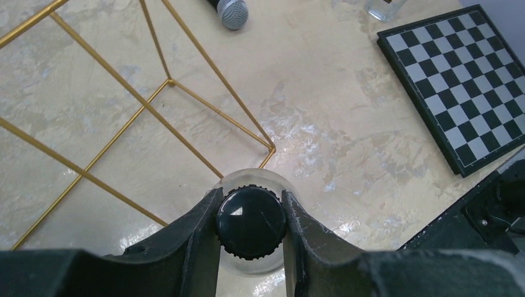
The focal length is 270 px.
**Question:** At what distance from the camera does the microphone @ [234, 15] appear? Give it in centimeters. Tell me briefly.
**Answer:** The distance from the camera to the microphone @ [234, 15] is 44.1 centimeters.

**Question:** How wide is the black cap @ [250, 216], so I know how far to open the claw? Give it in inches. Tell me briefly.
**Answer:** In reality, the black cap @ [250, 216] is 1.1 inches wide.

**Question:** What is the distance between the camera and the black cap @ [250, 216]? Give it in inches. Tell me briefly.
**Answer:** The depth of the black cap @ [250, 216] is 4.2 inches.

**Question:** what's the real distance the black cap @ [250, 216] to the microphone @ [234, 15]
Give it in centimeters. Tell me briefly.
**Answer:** From the black cap @ [250, 216] to the microphone @ [234, 15] it is 42.0 centimeters.

